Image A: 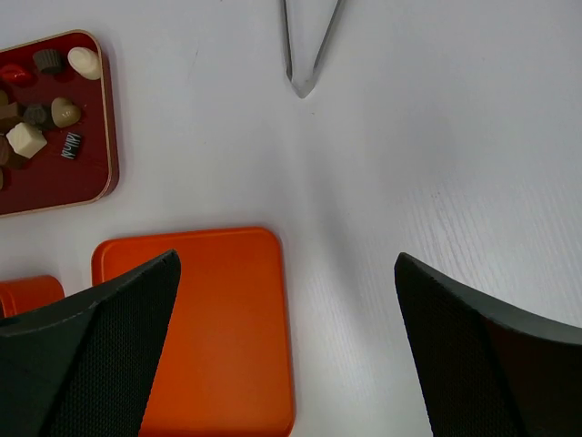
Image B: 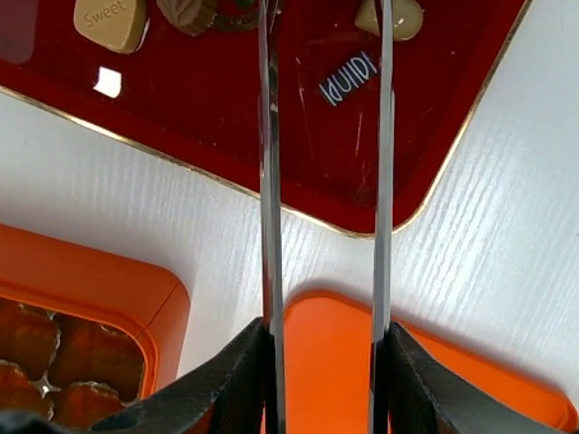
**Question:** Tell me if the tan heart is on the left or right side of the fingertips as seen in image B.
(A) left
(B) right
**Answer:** (B) right

